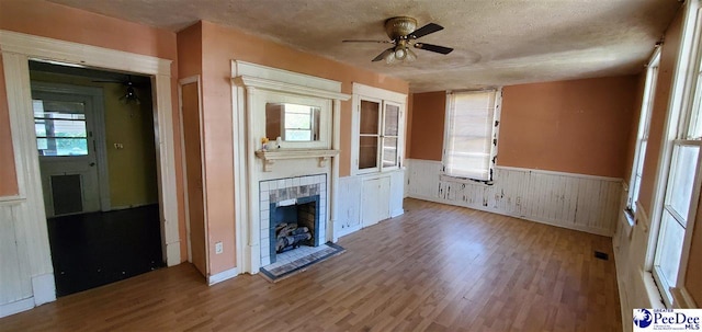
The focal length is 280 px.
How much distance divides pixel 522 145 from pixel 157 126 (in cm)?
548

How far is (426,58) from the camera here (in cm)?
342

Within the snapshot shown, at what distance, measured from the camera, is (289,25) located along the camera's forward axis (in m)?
2.48

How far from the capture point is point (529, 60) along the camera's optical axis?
11.1 ft

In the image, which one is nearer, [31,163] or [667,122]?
[667,122]

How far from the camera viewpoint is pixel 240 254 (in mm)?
2918

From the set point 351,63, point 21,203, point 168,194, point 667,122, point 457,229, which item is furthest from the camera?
point 457,229

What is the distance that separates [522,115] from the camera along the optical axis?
4.95m

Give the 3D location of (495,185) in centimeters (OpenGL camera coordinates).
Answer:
(275, -38, -532)

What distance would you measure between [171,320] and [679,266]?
316cm

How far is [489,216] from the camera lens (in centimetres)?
516

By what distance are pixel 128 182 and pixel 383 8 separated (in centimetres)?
531

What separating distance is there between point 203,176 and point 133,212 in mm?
3212

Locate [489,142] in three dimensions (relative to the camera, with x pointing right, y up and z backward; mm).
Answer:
(2649, 440, -5336)

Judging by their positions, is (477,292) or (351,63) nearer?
(477,292)

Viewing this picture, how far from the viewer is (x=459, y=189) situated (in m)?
5.76

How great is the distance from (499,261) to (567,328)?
1136 mm

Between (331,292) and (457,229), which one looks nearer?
(331,292)

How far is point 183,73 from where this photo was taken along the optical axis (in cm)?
275

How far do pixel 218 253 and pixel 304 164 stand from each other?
1.29 meters

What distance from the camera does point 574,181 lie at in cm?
455

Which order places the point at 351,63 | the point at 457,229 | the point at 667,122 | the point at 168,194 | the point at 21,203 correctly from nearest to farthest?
the point at 667,122 < the point at 21,203 < the point at 168,194 < the point at 351,63 < the point at 457,229

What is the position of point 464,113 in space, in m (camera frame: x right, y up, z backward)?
(2.27, 1.05, -5.60)
